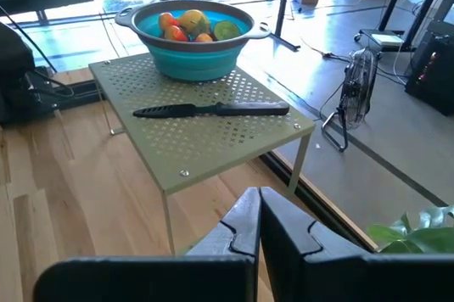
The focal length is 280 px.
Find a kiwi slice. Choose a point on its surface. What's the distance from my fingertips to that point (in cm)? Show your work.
Where the fingertips would meet: at (262, 195), depth ≈ 10.9 cm
Kiwi slice: at (226, 29), depth ≈ 46.9 cm
Ahead = object depth − fingertip depth = 46.9 − 10.9 = 36.0 cm
Right of the fingertips ≈ -2.8 cm
Down from the fingertips ≈ -22.4 cm
Total distance = √(ahead² + right² + down²) = √(36.0² + (-2.8)² + (-22.4)²) = 42.5 cm
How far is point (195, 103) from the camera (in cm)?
40.2
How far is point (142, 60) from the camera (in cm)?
48.7
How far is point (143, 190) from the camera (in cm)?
46.7
